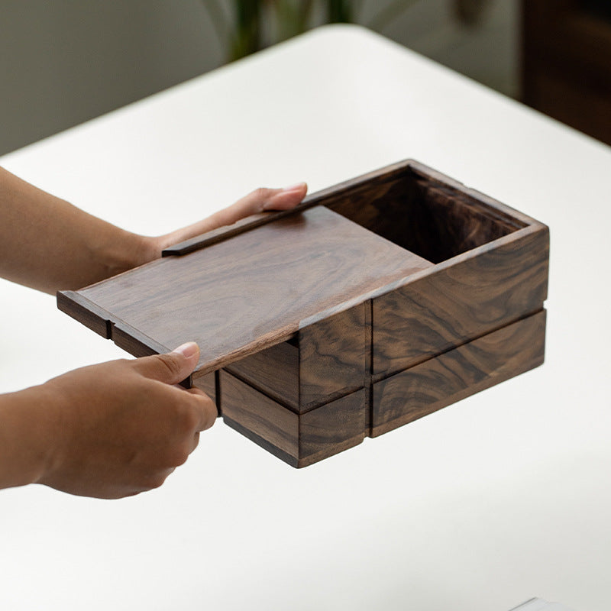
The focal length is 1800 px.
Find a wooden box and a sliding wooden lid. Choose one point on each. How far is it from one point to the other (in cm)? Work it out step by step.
Wooden box: at (340, 309), depth ≈ 96.6 cm
Sliding wooden lid: at (244, 288), depth ≈ 100.2 cm
Gap in the image plane ≈ 5.4 cm
Depth gap = 100.2 - 96.6 = 3.6 cm
Distance = √(gap in the image plane² + depth gap²) = √(5.4² + 3.6²) = 6.5 cm
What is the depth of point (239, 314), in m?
0.975
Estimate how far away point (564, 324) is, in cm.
120.2
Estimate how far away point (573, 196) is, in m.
1.336
